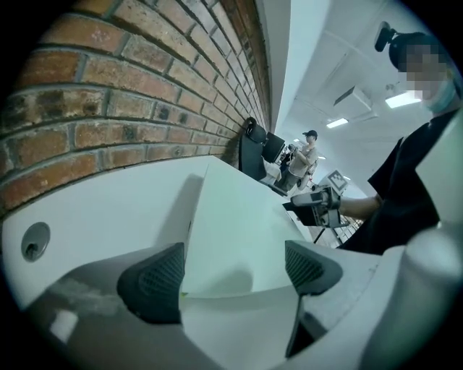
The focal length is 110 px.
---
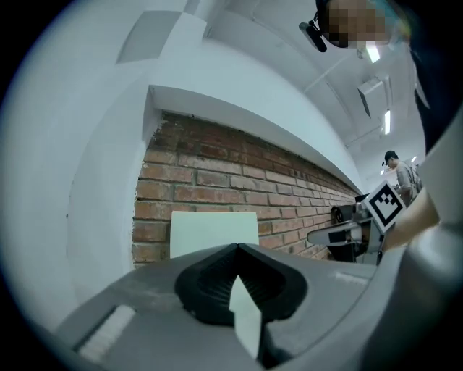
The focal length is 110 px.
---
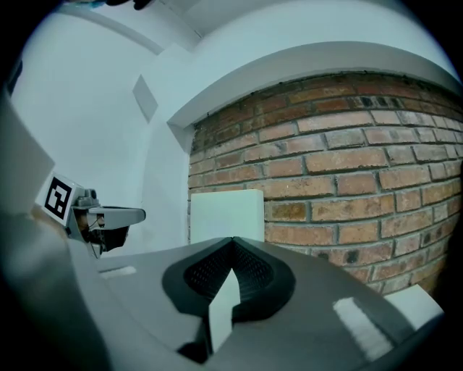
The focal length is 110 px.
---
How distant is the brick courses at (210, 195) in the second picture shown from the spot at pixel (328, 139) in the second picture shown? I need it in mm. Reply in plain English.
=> Roughly 967 millimetres in a straight line.
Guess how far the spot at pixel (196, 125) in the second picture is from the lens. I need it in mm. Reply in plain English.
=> It's roughly 398 millimetres from the lens.
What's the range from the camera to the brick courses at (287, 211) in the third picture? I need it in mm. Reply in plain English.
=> 258 millimetres from the camera.
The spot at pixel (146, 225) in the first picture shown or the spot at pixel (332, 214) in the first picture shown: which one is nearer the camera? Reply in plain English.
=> The closer one is the spot at pixel (146, 225) in the first picture shown.
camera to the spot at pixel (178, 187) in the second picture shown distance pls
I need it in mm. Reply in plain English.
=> Approximately 310 millimetres.
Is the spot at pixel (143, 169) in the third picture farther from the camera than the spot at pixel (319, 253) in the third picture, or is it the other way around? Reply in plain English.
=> I'd go with the spot at pixel (143, 169) in the third picture.
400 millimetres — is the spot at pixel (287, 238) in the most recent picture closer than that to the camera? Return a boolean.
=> True
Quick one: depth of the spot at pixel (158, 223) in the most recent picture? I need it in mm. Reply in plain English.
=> It's roughly 373 millimetres from the lens.
